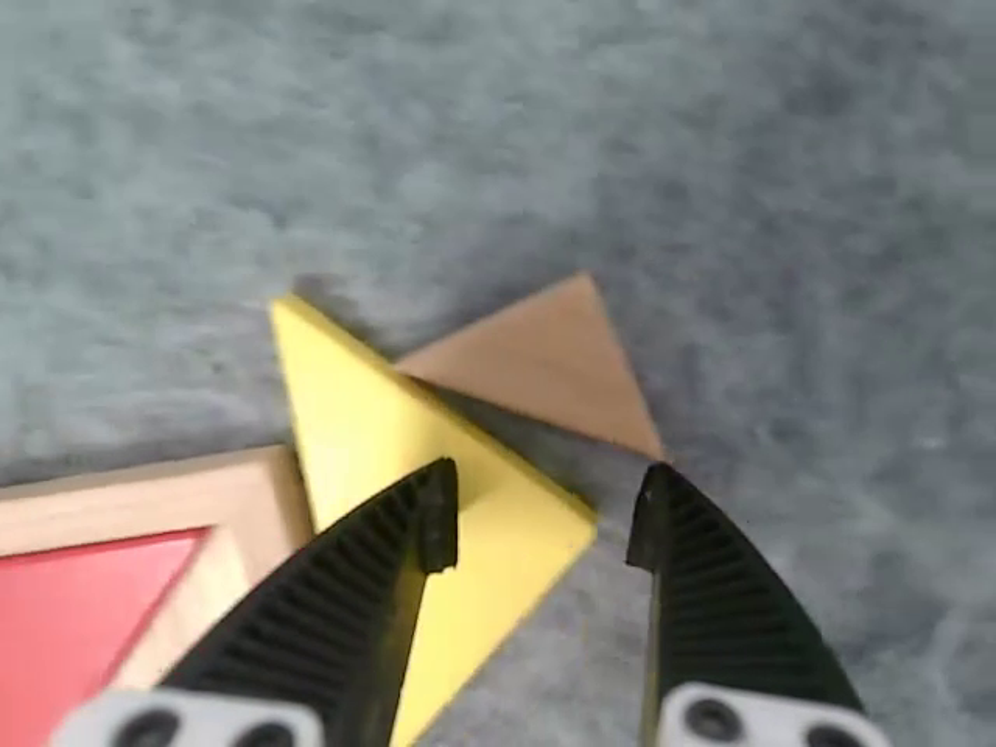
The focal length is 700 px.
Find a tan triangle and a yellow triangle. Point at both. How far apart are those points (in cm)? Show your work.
Tan triangle: at (547, 364), depth ≈ 12.0 cm
Yellow triangle: at (371, 430), depth ≈ 12.1 cm
Offset across the image ≈ 3.2 cm
Depth offset = 12.1 − 12.0 = 0.1 cm
Total distance = √(offset across the image² + depth offset²) = √(3.2² + 0.1²) = 3.2 cm
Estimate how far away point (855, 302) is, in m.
0.12
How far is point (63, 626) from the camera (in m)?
0.13
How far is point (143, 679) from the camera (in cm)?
13.4
